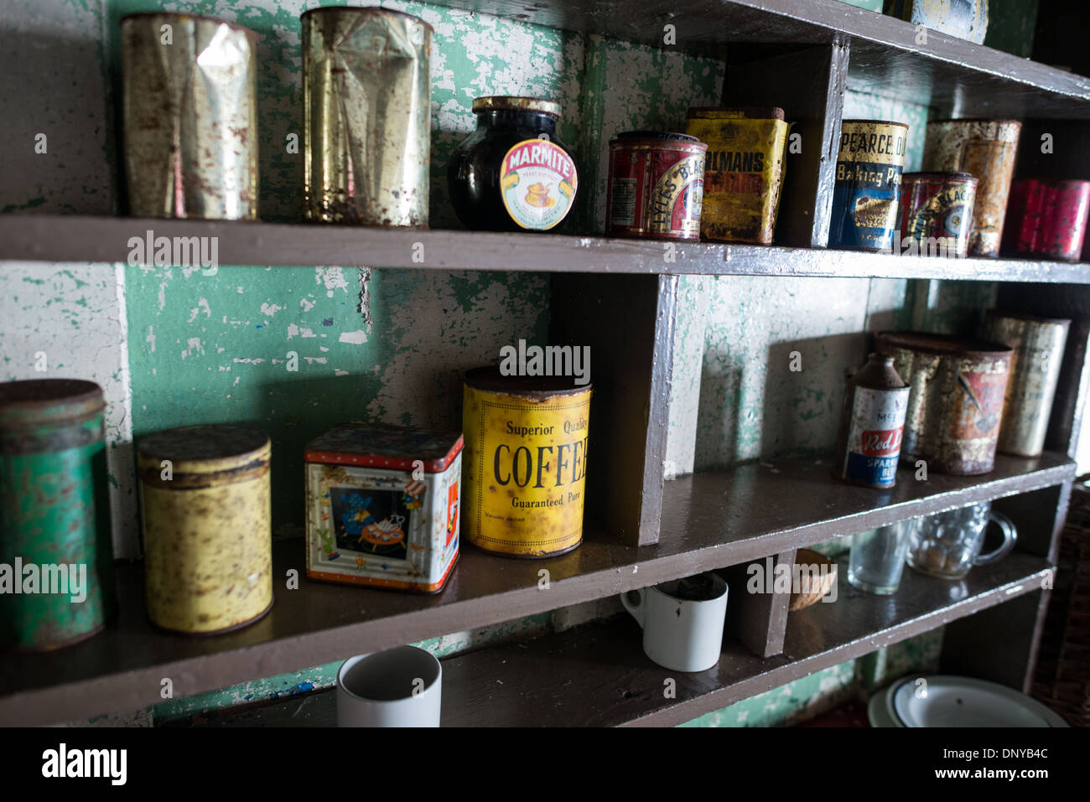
Q: Depth estimate for the white plate near (963, 705), please. [millimetres]
A: 1278 mm.
Q: Depth estimate for the illustrated tin lid near (385, 447), please. [millimetres]
A: 773 mm.
Q: Depth estimate for the decorated square tin near (382, 507), please. [millimetres]
A: 761 mm.
Q: Depth estimate for the tall tin can near (366, 116), please. [millimetres]
A: 690 mm.
Q: Depth estimate for the black glass jar near (512, 168), please. [millimetres]
A: 745 mm.
Q: Depth estimate for point (245, 194), please. [millimetres]
A: 669 mm.
Q: Estimate the distance from the camera to the yellow speckled tin near (207, 527). [millimetres]
A: 683 mm.
